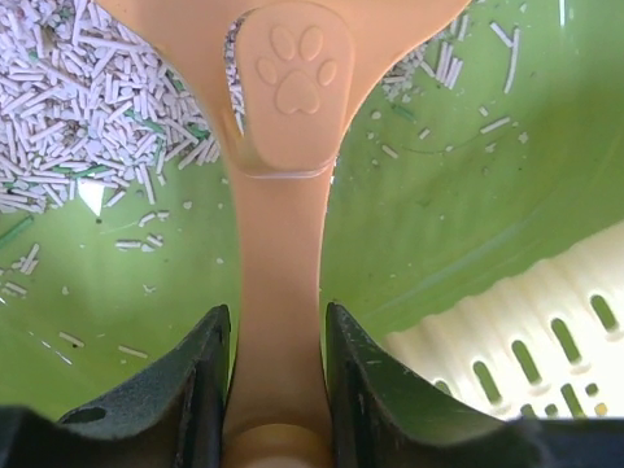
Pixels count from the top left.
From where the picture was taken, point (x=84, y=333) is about 20.2 cm away.
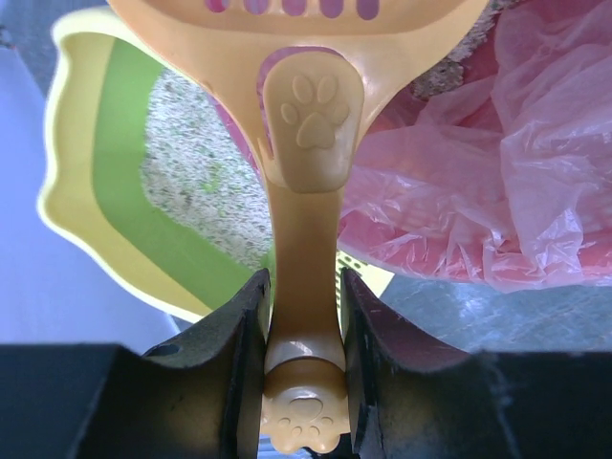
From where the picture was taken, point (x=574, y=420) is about 3.1 cm away.
